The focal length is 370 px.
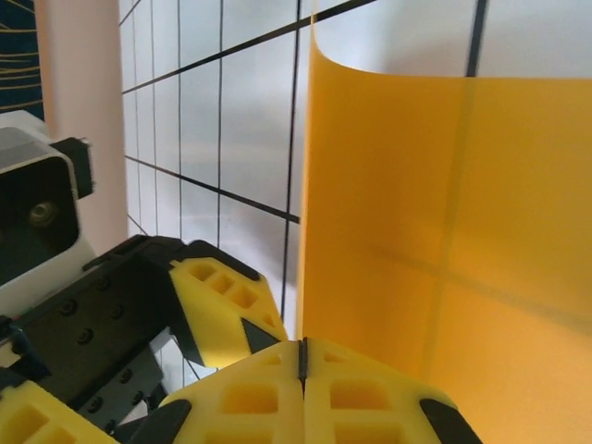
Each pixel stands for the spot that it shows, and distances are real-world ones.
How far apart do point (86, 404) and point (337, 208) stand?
0.438ft

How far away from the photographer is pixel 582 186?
9.2cm

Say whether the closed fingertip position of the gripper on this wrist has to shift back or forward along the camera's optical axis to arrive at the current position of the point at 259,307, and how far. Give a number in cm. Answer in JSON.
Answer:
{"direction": "forward", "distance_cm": 5.4}

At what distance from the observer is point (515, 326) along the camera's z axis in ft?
0.356

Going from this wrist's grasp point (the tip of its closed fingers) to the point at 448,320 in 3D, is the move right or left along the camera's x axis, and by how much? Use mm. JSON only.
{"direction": "right", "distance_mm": 51}

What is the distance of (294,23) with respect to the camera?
187 millimetres

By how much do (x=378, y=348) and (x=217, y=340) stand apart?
6.9 centimetres

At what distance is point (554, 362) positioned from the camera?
0.101 metres

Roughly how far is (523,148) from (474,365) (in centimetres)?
7.1

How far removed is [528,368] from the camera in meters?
0.106

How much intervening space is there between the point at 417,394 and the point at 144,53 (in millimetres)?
500

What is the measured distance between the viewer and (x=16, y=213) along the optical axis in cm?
11.4

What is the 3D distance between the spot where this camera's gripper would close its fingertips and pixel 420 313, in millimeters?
62

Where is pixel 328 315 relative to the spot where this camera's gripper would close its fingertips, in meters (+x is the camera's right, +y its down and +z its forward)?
(0.014, 0.008, 0.080)

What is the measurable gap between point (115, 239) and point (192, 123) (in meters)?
0.429

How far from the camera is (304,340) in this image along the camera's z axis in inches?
3.46

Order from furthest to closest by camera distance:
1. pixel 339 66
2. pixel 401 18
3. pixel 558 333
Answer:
pixel 339 66
pixel 401 18
pixel 558 333

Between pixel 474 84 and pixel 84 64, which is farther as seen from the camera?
pixel 84 64

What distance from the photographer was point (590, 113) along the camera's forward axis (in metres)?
0.090

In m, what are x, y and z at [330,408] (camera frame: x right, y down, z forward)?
(0.006, 0.031, 0.061)

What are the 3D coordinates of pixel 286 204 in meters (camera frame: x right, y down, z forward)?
(-0.005, -0.012, 0.208)

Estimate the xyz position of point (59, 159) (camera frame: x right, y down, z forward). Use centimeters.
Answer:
(-7.8, -2.2, 11.9)

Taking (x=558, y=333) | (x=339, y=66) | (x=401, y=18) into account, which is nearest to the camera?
(x=558, y=333)

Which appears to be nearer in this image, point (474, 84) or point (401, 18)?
point (474, 84)

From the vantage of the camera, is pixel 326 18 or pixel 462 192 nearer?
pixel 462 192

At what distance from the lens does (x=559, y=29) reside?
0.308ft
